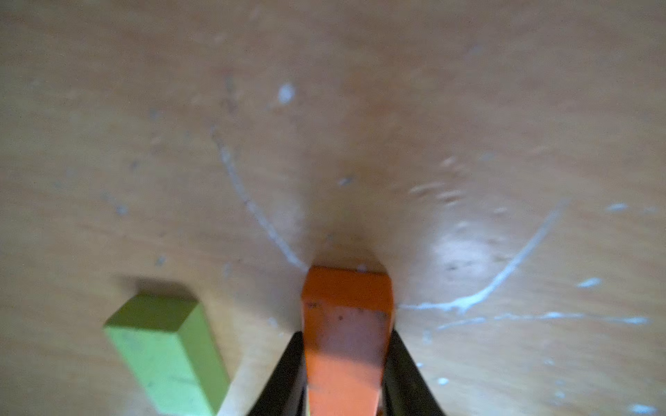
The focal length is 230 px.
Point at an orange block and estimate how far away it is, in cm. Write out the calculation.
Location: (345, 299)
Endpoints: (304, 341), (388, 341)
Size in pixels = 388 − 304 = 84 px
Physical size ≈ 2.8 cm
Distance from the camera = focal length × physical size ÷ size in pixels = 230 × 2.8 ÷ 84 = 7.7 cm
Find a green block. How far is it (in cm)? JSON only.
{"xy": [158, 332], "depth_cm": 8.7}
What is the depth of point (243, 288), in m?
0.091
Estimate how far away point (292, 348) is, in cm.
8.2
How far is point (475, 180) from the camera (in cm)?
6.4
